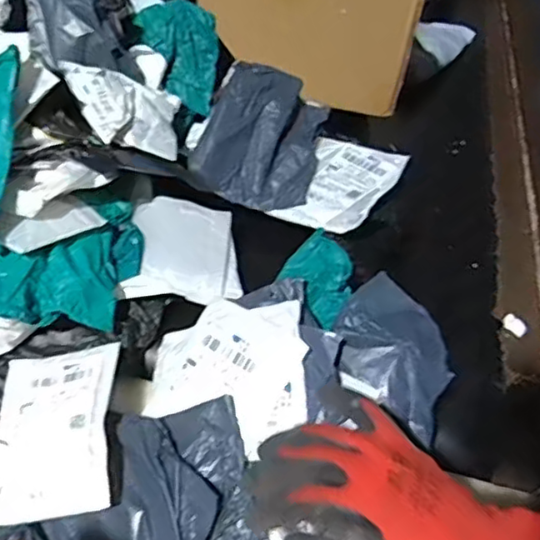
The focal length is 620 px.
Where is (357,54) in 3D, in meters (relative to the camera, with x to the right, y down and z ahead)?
(0.124, -0.308, 0.902)

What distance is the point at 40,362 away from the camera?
54.6 cm

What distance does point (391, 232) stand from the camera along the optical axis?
0.717 m

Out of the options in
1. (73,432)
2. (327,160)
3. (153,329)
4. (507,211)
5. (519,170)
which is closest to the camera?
(73,432)

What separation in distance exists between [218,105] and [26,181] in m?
0.261

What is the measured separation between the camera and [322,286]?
569 mm

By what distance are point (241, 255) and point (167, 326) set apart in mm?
139

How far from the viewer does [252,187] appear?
72.6cm

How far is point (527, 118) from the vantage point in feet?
3.685

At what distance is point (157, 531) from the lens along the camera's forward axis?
448mm

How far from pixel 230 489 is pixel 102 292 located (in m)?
0.211

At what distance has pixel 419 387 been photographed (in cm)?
50.2

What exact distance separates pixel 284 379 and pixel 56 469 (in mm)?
194

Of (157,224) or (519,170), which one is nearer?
(157,224)

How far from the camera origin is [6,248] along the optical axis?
0.529 metres

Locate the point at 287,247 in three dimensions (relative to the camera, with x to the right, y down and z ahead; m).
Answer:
(0.019, -0.025, 0.694)

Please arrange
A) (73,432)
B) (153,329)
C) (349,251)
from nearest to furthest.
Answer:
1. (73,432)
2. (153,329)
3. (349,251)

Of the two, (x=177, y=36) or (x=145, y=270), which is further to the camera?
(x=177, y=36)

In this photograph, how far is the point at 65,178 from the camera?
0.571 m

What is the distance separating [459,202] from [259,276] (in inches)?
13.23

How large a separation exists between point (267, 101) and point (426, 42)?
748mm

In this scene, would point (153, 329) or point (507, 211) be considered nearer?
point (153, 329)

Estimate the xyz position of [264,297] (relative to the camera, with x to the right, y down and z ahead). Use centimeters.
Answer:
(-0.6, 2.4, 54.9)
